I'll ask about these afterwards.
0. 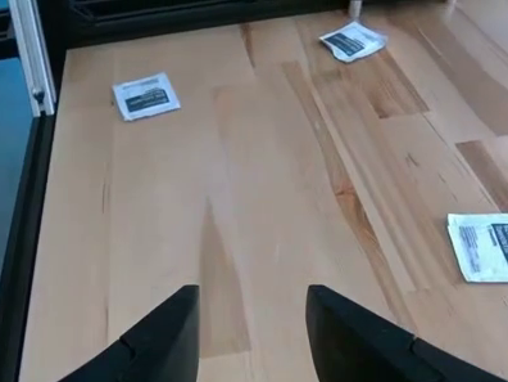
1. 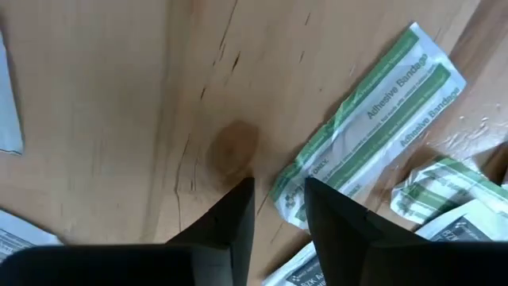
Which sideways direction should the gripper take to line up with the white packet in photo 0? right
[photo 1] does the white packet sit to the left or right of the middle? right
